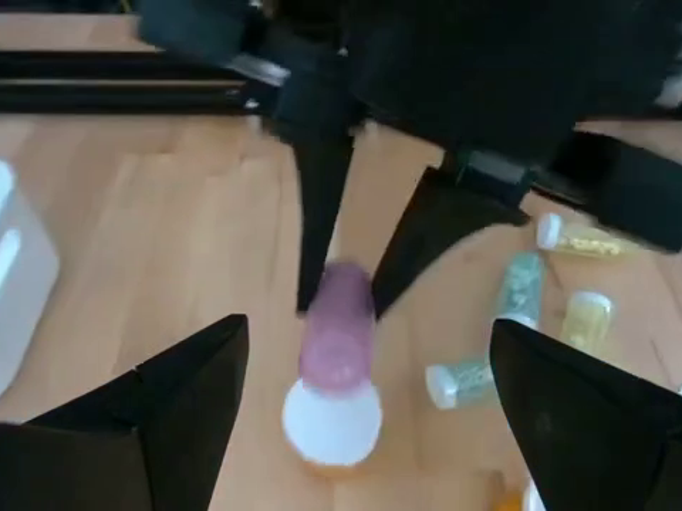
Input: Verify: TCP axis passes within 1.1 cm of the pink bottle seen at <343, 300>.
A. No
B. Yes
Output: A
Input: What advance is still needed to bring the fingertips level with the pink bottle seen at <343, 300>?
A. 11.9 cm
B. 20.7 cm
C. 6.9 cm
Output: C
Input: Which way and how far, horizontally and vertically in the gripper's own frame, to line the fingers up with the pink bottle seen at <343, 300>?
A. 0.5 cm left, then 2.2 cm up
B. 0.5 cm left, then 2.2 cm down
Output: B
